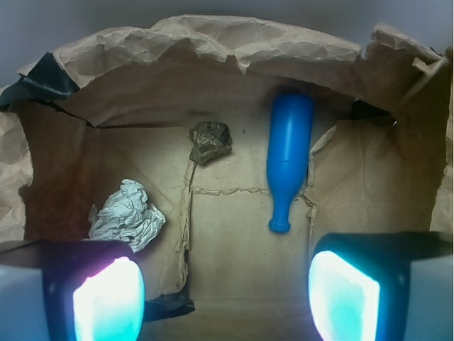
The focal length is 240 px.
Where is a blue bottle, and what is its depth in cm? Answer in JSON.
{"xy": [289, 152], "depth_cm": 18.3}
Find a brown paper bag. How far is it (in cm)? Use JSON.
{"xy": [213, 42], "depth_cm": 11.4}
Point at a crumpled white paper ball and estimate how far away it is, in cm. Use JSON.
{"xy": [128, 215], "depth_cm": 17.2}
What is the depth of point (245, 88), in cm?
19.9
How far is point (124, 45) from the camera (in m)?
0.110
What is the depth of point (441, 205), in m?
0.104
